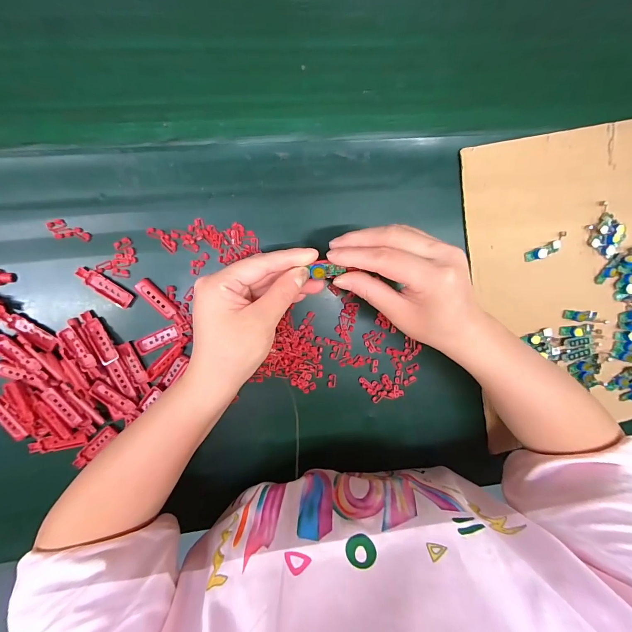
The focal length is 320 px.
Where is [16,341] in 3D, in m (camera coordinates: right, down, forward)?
(-0.282, 0.024, 0.302)

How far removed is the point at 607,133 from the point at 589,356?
245 mm

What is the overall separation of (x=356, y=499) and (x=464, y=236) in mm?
279

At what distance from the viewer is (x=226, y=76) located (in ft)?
1.104

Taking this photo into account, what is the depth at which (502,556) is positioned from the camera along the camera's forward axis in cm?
20.9

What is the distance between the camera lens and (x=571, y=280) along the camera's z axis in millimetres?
368

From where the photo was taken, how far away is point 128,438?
0.827 feet

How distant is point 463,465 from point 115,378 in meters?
0.387

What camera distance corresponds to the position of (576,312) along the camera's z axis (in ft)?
1.204

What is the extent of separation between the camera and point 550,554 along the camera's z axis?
220 millimetres

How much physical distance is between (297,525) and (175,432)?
4.33 inches

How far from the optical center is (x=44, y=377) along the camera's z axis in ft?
1.009

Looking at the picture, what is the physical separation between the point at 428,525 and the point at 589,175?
1.297ft

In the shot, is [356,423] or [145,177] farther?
[356,423]

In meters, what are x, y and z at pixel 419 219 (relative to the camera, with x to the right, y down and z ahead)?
(0.110, -0.102, 0.341)

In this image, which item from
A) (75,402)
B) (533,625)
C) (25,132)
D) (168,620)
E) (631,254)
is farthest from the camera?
(631,254)

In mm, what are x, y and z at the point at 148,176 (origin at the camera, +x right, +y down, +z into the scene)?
(-157, -131, 301)

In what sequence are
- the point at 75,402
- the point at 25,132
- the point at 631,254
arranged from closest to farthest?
the point at 25,132, the point at 75,402, the point at 631,254

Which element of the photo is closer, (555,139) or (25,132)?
(25,132)

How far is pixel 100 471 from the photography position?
0.825 feet

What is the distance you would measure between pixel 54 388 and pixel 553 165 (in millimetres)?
560

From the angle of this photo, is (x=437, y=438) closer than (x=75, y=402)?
No

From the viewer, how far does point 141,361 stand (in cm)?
32.4
